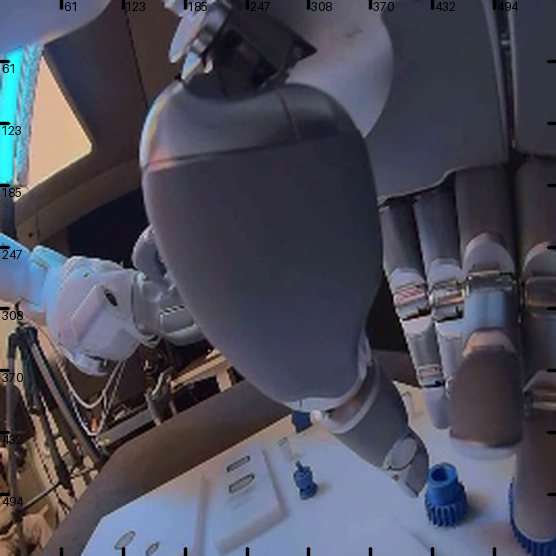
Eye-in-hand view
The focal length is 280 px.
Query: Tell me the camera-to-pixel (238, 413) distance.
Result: 440 millimetres
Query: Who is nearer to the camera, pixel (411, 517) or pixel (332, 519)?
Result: Pixel (411, 517)
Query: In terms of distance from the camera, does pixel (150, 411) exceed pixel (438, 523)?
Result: Yes
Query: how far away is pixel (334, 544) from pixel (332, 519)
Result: 20 millimetres
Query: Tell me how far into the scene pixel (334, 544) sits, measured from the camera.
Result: 116 millimetres
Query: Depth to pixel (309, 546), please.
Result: 123 millimetres
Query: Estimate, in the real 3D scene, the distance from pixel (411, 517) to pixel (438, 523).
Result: 17 millimetres
